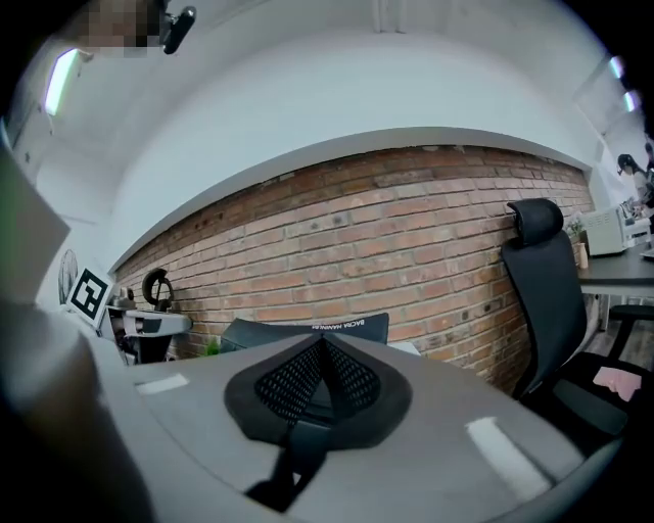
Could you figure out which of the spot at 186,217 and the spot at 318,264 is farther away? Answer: spot at 186,217
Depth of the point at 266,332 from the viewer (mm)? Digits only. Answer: 238
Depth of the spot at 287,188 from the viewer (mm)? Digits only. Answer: 573
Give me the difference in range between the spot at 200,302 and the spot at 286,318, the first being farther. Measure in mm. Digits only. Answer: 93
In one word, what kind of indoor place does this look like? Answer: Office
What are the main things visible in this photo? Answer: A brick wall, a black office chair, a desk, a black-and-white square marker, and a black gripper are in view.
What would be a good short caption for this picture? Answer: Wide-angle gripper view of a workspace
